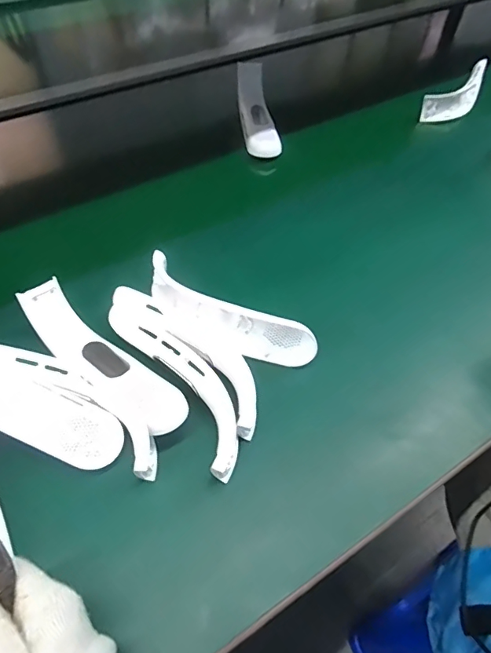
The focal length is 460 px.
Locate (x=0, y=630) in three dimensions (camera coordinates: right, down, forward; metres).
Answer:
(-0.134, 0.166, 0.245)

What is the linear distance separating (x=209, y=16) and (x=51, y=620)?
2192 mm

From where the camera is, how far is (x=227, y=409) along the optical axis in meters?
0.39

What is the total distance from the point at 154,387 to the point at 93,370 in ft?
0.20

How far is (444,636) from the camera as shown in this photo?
63.1 cm

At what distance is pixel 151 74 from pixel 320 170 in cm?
38.3

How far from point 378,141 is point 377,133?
0.062 ft

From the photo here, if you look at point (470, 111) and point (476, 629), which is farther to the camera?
point (470, 111)

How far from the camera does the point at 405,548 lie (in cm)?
110.9

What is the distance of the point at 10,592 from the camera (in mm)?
264

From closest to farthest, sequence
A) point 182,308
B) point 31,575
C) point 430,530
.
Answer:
point 31,575, point 182,308, point 430,530

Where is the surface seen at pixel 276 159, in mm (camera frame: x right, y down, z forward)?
(47, -253, 696)

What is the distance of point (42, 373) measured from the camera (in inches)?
15.63

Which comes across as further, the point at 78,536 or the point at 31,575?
the point at 78,536

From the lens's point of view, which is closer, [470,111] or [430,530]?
[470,111]

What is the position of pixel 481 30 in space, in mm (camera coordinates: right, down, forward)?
(1112, -1401, 2195)

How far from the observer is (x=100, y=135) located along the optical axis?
2375mm

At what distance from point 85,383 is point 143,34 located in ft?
6.82

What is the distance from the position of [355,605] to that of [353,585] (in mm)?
40

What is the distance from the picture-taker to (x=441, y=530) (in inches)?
43.55

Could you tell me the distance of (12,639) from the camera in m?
0.24

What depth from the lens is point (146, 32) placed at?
6.478 feet

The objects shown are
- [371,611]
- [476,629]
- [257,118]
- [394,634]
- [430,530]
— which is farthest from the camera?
[430,530]
